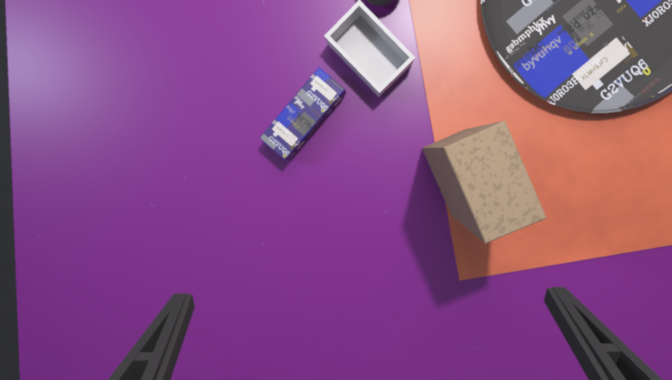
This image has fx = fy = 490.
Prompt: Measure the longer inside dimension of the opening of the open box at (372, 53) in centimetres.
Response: 6.0

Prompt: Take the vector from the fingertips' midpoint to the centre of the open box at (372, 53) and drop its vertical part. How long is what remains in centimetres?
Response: 12.3

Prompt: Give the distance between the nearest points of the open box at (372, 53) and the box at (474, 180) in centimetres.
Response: 6.0

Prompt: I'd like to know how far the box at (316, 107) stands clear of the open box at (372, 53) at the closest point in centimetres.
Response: 1.8

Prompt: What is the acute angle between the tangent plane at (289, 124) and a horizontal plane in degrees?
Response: 0

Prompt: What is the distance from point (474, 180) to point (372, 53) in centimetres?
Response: 18.2

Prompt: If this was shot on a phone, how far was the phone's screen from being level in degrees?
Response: 6

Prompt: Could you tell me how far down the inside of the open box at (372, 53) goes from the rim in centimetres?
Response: 3.0

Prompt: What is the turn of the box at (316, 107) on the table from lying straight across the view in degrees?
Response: 49

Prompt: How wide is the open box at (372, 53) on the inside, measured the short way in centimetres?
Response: 3.5

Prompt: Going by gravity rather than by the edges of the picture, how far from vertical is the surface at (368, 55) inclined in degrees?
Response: 90

